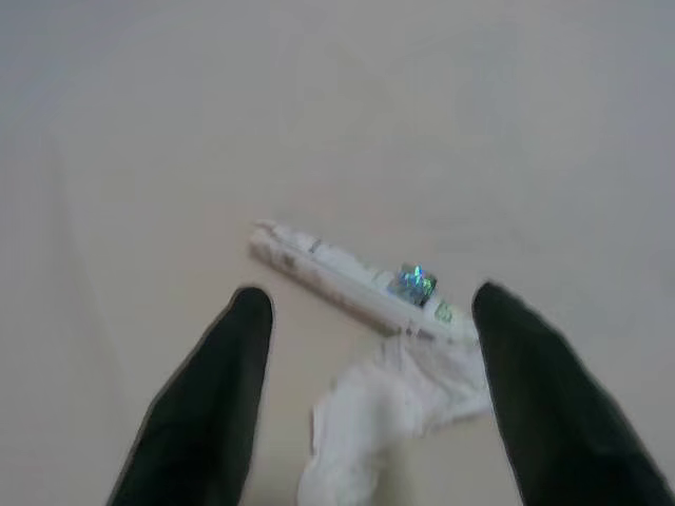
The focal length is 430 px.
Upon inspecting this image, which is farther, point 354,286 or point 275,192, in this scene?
point 275,192

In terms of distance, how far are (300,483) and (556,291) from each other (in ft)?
0.52

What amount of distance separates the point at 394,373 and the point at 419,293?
45 mm

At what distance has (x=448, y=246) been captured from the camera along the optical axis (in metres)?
0.25

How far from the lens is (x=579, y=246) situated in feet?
0.79

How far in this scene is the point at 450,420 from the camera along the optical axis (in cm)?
19.4

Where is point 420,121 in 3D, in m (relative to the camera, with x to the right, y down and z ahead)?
(0.058, -0.095, 0.313)

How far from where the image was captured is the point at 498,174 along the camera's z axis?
0.904 ft

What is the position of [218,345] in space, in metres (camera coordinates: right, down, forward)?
(-0.022, 0.016, 0.076)

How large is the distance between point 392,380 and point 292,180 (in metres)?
0.15

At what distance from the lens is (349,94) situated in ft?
1.12

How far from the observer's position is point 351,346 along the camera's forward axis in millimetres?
218

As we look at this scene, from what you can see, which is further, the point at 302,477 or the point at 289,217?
the point at 289,217

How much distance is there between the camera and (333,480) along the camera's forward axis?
0.608 ft

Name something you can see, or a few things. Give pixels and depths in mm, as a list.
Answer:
- thin white wrapper (354, 278): 235 mm
- crumpled white tissue (391, 406): 199 mm

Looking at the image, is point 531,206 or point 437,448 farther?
point 531,206

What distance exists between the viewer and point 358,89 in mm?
344

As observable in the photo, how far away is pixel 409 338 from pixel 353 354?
0.03m
